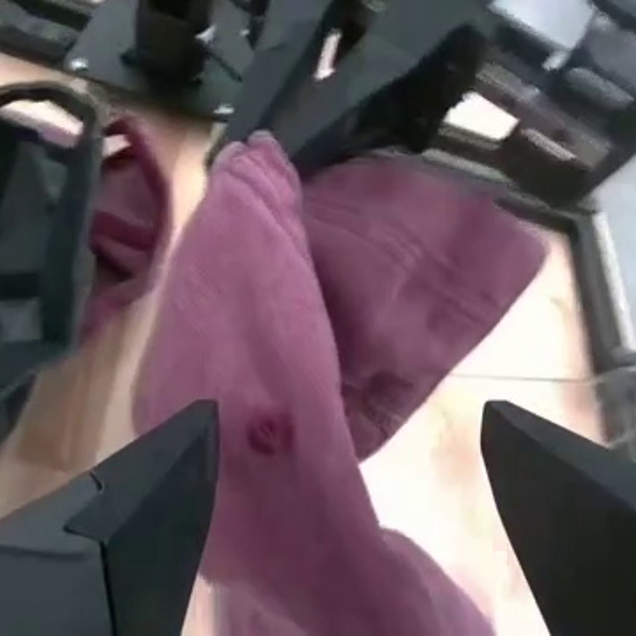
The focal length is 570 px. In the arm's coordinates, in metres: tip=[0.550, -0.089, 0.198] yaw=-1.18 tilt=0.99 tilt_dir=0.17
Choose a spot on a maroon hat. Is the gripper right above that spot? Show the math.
Maroon hat: pixel (313, 336)
Spot straight below the gripper: (352, 417)
Gap right in the picture: about -0.009 m
Gap up in the picture: about 0.015 m
Picture right, in the arm's axes = (cos(yaw), sin(yaw)) = (cos(-1.18), sin(-1.18)) = (0.381, -0.925)
Picture up, in the arm's axes = (-sin(yaw), cos(yaw)) = (0.925, 0.381)
Move = gap right * picture right + gap up * picture up = -0.009 * (0.381, -0.925) + 0.015 * (0.925, 0.381) = (0.010, 0.014) m
New position = tip + move = (0.550, -0.089) + (0.010, 0.014) = (0.560, -0.075) m
Distance to move = sqrt(0.010^2 + 0.014^2) = 0.017 m
Lined up (within 0.02 m)? 0.017 < 0.02, so yes
